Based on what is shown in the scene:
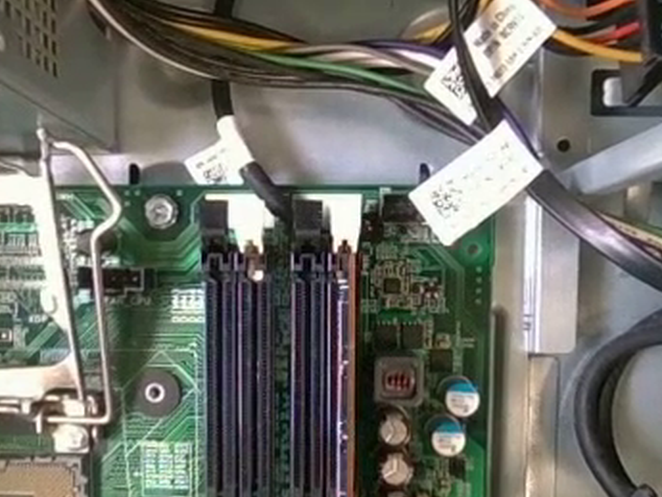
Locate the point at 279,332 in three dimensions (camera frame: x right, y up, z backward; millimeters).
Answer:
(-12, -20, -177)

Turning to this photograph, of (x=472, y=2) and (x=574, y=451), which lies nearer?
(x=472, y=2)

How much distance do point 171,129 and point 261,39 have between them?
0.03 metres

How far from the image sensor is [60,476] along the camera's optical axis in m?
0.18

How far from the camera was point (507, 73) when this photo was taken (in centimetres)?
15.5

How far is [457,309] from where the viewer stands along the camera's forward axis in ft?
0.59

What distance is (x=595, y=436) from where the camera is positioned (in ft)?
0.60

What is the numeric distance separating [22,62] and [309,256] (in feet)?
0.23

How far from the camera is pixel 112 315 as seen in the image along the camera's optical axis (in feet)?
0.59

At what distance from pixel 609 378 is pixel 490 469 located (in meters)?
0.04

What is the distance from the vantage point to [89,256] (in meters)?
0.18

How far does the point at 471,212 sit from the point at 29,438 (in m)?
0.12

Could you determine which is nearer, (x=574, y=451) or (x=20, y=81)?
(x=20, y=81)

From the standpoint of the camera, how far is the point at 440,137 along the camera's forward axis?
0.19m

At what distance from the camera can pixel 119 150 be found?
19.1 centimetres

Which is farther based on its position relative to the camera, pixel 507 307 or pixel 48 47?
pixel 507 307

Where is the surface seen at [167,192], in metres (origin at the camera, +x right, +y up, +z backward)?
(-0.039, 0.013, -0.181)
